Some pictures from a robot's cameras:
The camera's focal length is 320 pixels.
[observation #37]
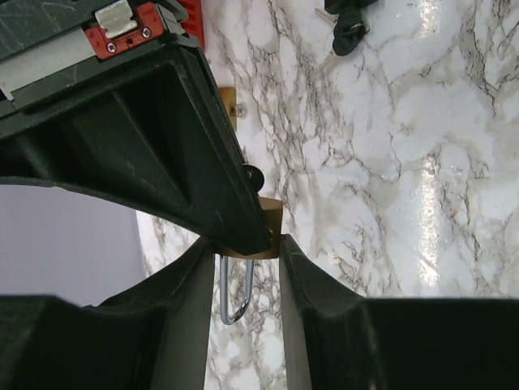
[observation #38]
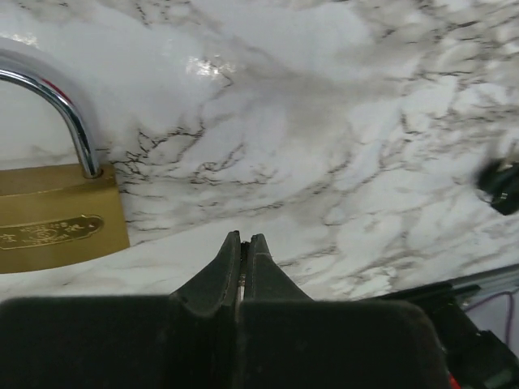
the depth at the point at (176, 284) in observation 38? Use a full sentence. The depth of the point at (176, 284) in observation 38 is 23.5 centimetres.
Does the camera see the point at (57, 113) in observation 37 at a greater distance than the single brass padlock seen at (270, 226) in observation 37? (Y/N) N
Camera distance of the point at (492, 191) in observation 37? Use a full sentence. The depth of the point at (492, 191) in observation 37 is 32.0 centimetres.
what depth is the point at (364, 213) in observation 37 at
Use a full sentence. From where the picture was taken, the point at (364, 213) in observation 37 is about 40.5 centimetres away.
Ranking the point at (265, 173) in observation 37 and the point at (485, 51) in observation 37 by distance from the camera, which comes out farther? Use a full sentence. Of the point at (265, 173) in observation 37 and the point at (485, 51) in observation 37, the one farther from the camera is the point at (265, 173) in observation 37.
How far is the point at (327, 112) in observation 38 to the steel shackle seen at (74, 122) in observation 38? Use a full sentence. A straight line from the point at (327, 112) in observation 38 to the steel shackle seen at (74, 122) in observation 38 would be 12.4 centimetres long.
